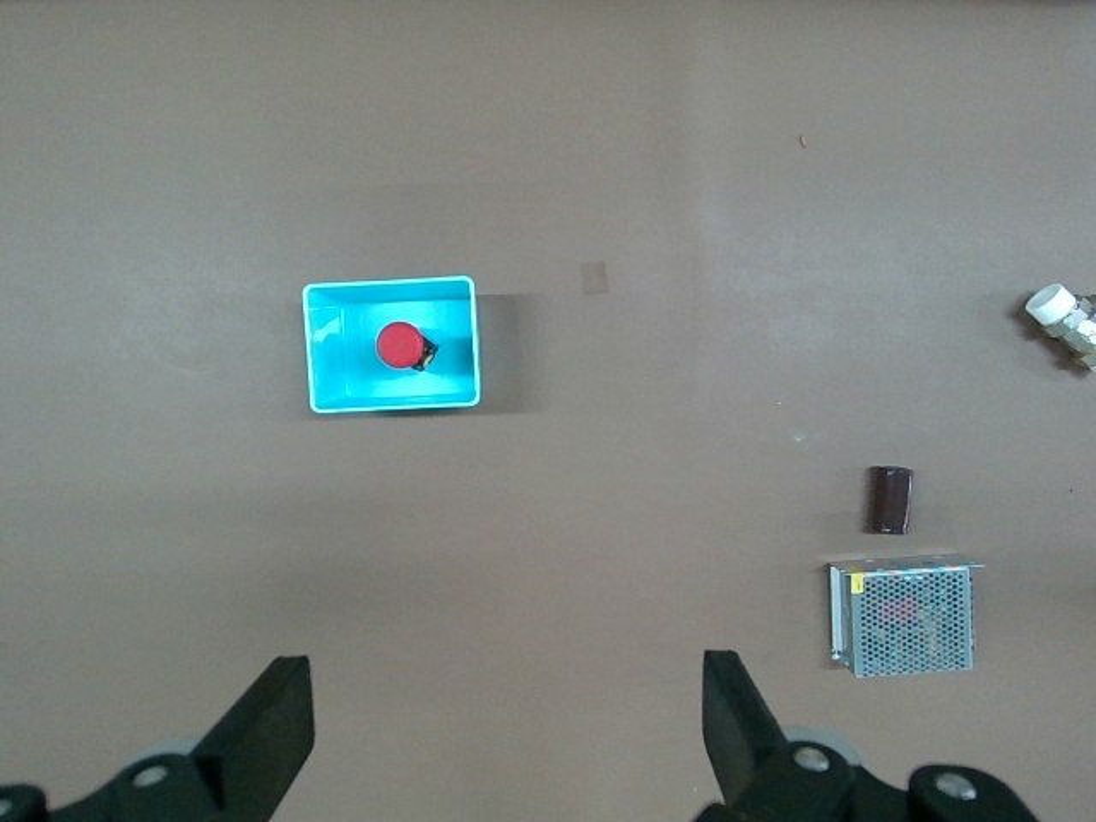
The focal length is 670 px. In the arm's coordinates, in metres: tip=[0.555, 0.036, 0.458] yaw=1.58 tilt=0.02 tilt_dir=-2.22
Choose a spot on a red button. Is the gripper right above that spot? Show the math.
Red button: pixel (401, 343)
Where the gripper would land: (553, 447)
Error right in the image ≈ -0.121 m
Error up in the image ≈ 0.097 m
Image right, in the arm's axes = (cos(yaw), sin(yaw)) = (cos(1.58), sin(1.58)) = (-0.009, 1.000)
Image up, in the arm's axes = (-sin(yaw), cos(yaw)) = (-1.000, -0.009)
Move = error right · image right + error up · image up = -0.121 · (-0.009, 1.000) + 0.097 · (-1.000, -0.009) = (-0.096, -0.122) m
New position = tip + move = (0.555, 0.036) + (-0.096, -0.122) = (0.459, -0.086) m
Distance to move = √((-0.096)² + (-0.122)²) = 0.155 m
Lined up (within 0.02 m)? 0.155 ≥ 0.02, so no
